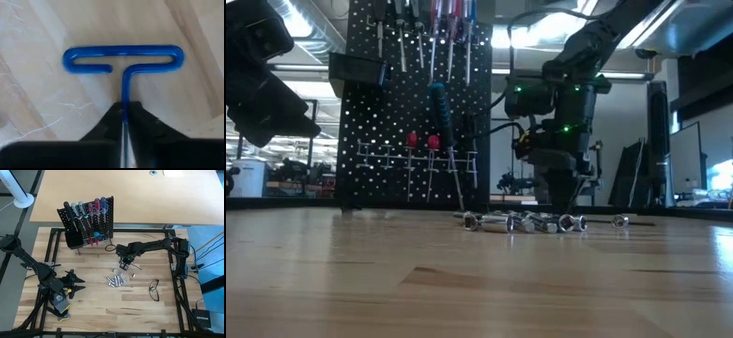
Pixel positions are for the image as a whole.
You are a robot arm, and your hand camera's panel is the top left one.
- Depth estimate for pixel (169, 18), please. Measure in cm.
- 7.7 cm
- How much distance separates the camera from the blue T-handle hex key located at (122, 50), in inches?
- 3.1 in
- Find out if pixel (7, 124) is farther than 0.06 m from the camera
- yes
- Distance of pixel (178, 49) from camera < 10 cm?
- yes
